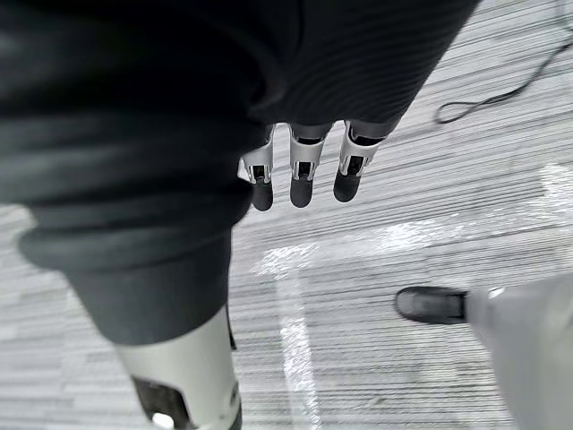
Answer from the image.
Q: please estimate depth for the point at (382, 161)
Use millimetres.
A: 595 millimetres
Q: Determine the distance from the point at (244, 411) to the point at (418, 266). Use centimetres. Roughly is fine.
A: 47 centimetres
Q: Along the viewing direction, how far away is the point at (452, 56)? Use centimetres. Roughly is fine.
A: 61 centimetres
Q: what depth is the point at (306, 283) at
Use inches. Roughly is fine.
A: 23 inches
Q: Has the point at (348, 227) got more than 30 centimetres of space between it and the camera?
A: Yes
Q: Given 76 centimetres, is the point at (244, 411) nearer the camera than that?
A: Yes
